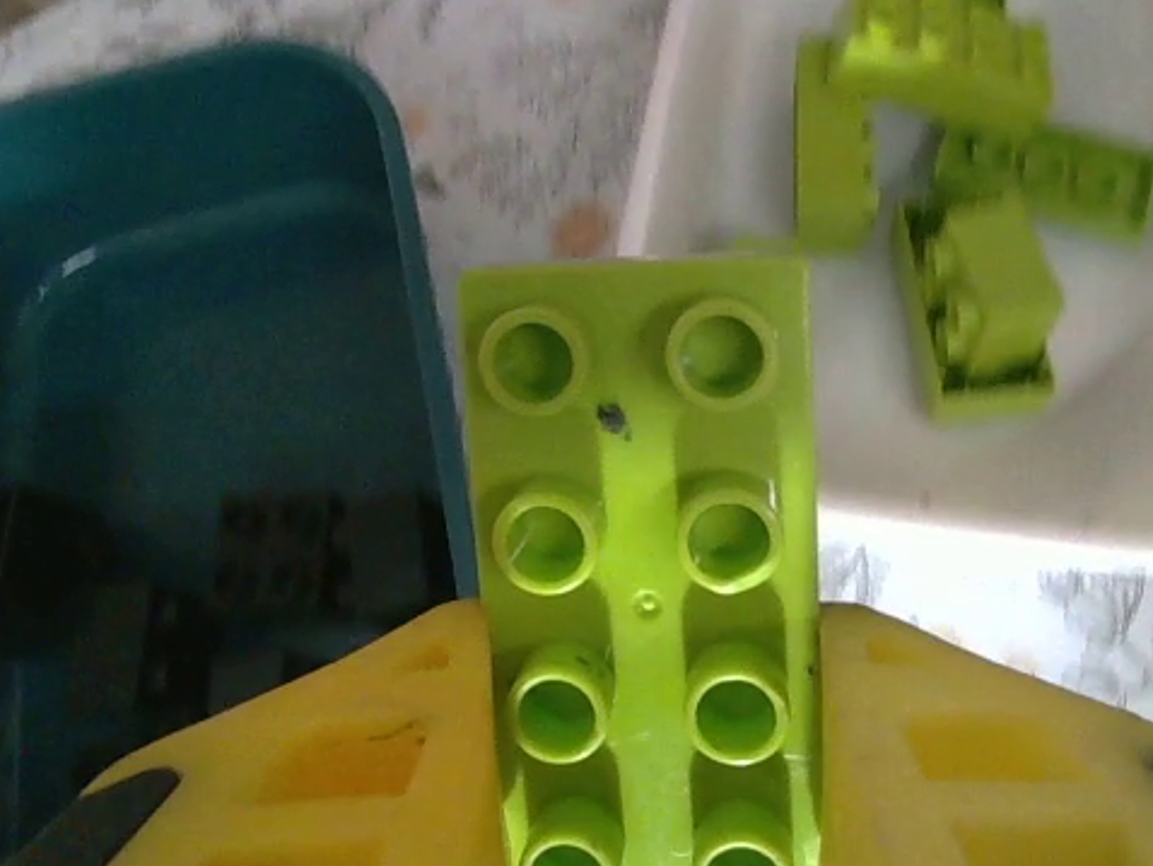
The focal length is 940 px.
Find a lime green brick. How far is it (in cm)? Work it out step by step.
Position in the image: (642, 442)
Endpoints: (480, 587), (815, 573)
Apparent size = √((815 − 480)² + (587 − 573)²) = 335 px
Actual size ≈ 3.0 cm
Depth = focal length × actual size / apparent size = 940 × 3.0 / 335 = 8.4 cm
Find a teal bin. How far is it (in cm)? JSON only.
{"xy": [153, 302], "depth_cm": 31.0}
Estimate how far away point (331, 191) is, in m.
0.315
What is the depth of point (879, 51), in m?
0.266
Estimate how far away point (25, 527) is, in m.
0.235
